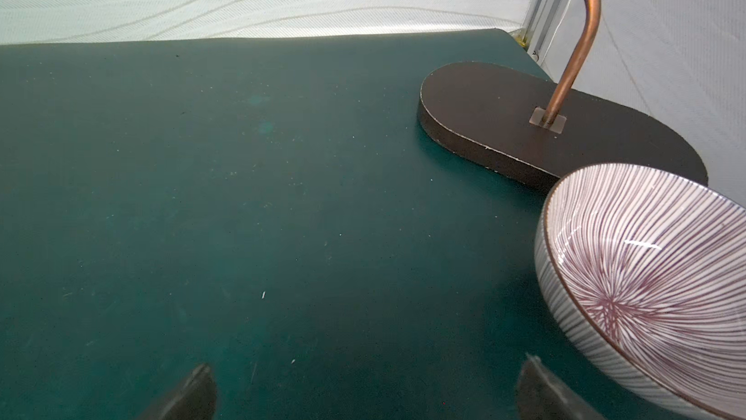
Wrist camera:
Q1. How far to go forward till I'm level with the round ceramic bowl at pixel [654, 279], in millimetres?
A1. about 75 mm

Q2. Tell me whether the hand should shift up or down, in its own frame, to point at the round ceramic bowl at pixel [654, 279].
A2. down

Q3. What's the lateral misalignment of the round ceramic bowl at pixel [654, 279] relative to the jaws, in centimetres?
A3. 16.2 cm right

